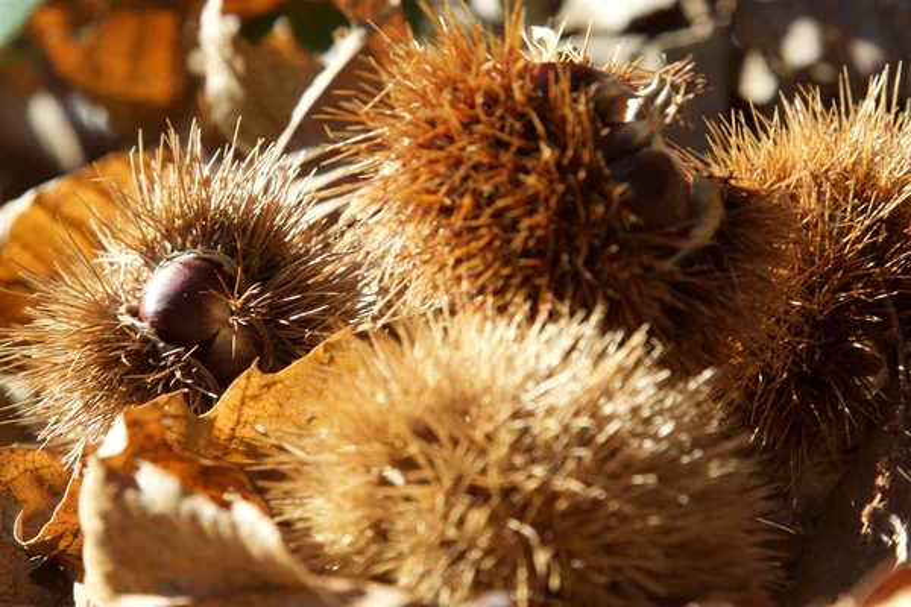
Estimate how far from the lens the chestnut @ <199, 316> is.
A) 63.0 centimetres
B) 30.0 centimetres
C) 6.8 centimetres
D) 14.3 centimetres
B

